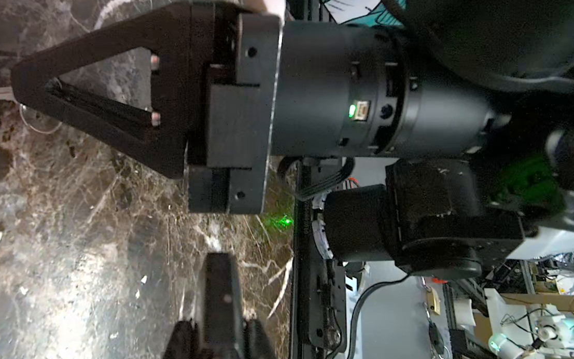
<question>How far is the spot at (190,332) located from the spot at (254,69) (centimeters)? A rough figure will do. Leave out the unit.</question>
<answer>7</answer>
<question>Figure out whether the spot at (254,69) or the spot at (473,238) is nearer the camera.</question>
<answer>spot at (254,69)</answer>
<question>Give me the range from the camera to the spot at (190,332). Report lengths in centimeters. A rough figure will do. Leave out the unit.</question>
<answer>8</answer>
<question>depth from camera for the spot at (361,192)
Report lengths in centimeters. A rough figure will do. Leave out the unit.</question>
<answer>33</answer>
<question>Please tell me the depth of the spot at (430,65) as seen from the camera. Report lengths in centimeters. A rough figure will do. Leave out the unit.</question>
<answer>14</answer>
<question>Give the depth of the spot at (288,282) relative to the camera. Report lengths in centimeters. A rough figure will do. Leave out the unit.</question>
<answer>31</answer>
